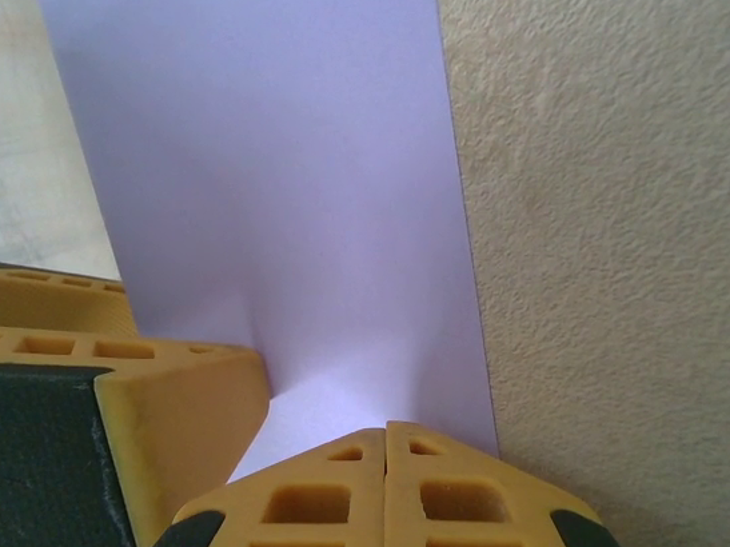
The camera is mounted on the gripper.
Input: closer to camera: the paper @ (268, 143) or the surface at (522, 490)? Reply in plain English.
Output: When the paper @ (268, 143) and the surface at (522, 490) are compared by distance to the camera, the closer is the surface at (522, 490).
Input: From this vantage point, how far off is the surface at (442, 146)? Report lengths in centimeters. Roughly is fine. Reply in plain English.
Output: The estimated depth of the surface at (442, 146) from the camera is 7cm.
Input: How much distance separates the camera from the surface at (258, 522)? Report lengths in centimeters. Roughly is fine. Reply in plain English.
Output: The range from the camera to the surface at (258, 522) is 6cm.
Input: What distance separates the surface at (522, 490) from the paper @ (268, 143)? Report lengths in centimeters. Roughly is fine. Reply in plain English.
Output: The vector from the surface at (522, 490) to the paper @ (268, 143) has a length of 7cm.
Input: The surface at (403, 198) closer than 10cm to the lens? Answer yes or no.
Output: Yes
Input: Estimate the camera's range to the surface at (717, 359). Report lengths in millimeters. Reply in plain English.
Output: The surface at (717, 359) is at a depth of 55mm.
